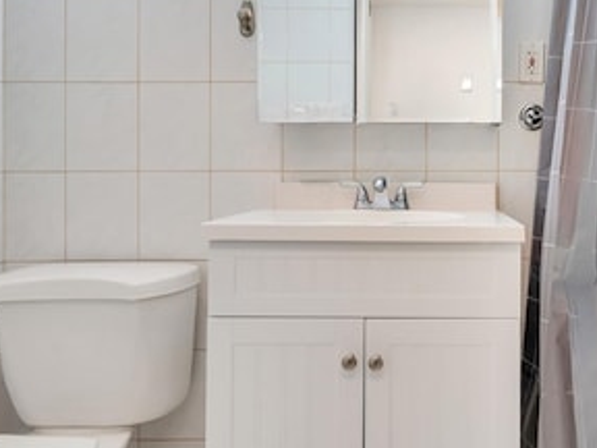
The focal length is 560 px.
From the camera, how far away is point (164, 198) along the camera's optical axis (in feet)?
5.85

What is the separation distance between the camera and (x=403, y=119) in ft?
5.01

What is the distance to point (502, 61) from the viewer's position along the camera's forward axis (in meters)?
1.48

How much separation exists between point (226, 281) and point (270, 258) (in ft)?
0.35

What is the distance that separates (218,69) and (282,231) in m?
0.68

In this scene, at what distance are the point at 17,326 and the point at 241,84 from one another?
815 mm

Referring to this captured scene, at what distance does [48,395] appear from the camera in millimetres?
1601

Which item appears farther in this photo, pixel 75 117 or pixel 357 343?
pixel 75 117

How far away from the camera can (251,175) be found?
1.72m

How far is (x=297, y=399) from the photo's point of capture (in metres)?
1.30

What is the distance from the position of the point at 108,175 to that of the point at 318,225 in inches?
32.0

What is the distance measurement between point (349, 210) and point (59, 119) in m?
0.89

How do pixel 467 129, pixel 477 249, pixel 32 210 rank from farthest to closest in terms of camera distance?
1. pixel 32 210
2. pixel 467 129
3. pixel 477 249

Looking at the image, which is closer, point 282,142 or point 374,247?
point 374,247

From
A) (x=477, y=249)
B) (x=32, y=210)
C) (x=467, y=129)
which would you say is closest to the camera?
(x=477, y=249)

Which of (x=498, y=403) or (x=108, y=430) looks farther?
(x=108, y=430)

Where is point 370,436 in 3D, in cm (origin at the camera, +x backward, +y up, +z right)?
(-126, -45, 17)

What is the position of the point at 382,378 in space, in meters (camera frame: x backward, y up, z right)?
(-1.24, -0.33, 0.19)

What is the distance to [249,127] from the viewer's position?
1.70 m

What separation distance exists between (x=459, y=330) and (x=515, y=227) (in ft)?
0.83

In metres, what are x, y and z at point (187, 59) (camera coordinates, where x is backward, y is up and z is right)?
(-1.73, 0.49, -0.30)

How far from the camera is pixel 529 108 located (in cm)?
149

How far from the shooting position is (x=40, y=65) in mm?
1823
